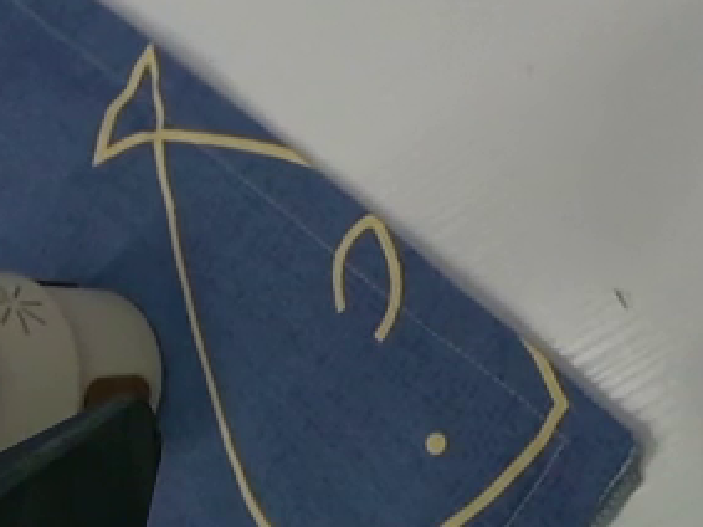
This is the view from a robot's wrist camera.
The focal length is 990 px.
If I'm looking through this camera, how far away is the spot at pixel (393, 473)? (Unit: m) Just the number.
0.305
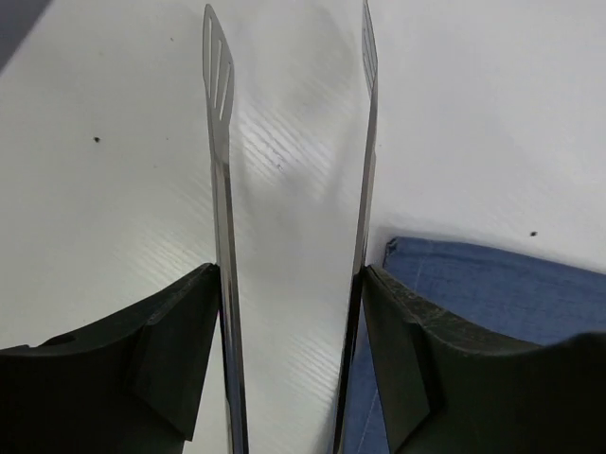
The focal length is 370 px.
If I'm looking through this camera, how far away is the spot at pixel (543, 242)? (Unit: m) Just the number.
0.233
